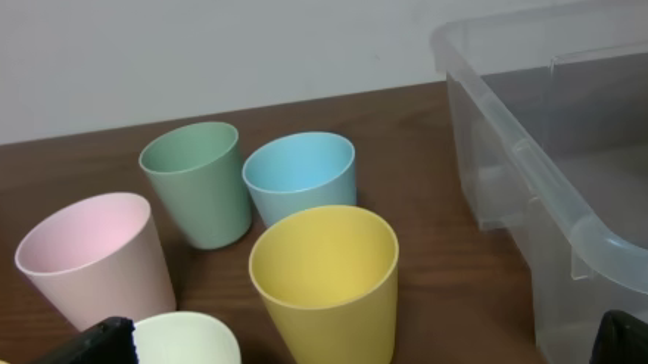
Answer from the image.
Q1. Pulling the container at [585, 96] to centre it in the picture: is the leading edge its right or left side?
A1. left

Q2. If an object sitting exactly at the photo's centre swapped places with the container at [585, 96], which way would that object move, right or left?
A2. right

